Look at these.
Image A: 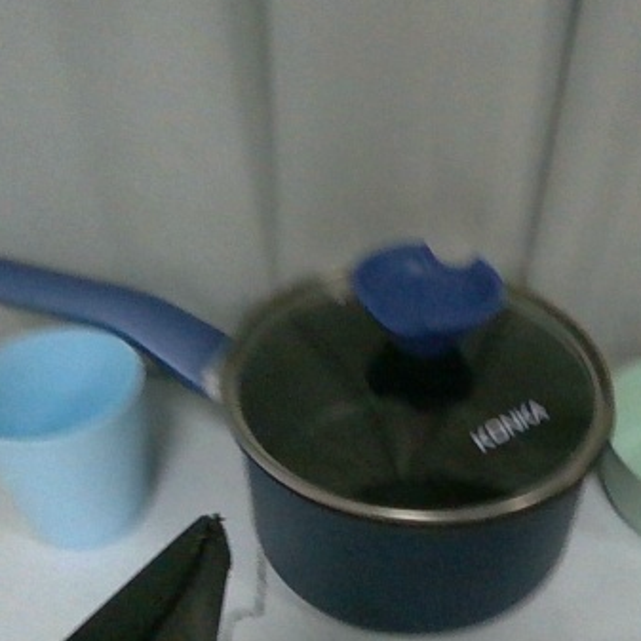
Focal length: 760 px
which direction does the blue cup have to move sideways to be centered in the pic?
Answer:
Right.
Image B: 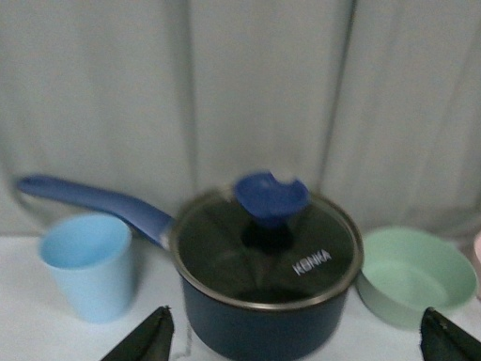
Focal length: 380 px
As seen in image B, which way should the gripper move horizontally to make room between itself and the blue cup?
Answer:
Right.
